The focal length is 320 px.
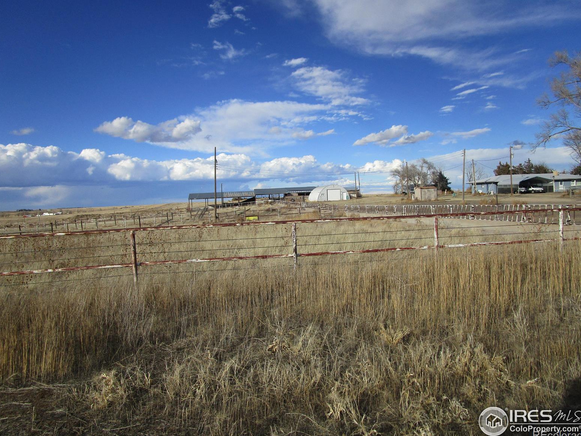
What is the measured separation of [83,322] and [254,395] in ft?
8.49

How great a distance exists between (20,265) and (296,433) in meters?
9.62

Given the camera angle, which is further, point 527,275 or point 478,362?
point 527,275

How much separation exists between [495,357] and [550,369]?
0.48 metres

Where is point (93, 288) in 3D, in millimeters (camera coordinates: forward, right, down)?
(5341, -3255, 1161)

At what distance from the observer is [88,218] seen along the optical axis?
179 ft

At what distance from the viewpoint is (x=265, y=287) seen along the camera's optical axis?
5.41 m

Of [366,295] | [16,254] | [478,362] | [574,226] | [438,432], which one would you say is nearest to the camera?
[438,432]

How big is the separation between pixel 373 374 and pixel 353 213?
114ft

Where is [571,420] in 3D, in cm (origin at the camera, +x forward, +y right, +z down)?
(252, 223, 160)

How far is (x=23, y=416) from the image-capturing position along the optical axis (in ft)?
9.09

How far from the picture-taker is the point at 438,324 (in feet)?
13.6

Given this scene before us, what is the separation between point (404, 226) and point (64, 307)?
665 inches

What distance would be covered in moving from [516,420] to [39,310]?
17.8 ft

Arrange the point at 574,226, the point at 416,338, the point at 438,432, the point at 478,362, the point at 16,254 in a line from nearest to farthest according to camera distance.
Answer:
the point at 438,432
the point at 478,362
the point at 416,338
the point at 16,254
the point at 574,226

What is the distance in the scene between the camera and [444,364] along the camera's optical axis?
10.3ft

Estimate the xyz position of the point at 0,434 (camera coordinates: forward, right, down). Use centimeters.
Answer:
(255, -228, 170)

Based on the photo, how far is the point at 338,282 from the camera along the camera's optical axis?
5201 millimetres

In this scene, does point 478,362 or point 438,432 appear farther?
point 478,362

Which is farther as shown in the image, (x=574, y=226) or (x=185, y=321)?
(x=574, y=226)

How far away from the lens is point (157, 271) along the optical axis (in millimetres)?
8520

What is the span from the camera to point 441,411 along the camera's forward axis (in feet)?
8.38

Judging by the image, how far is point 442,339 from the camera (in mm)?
3767
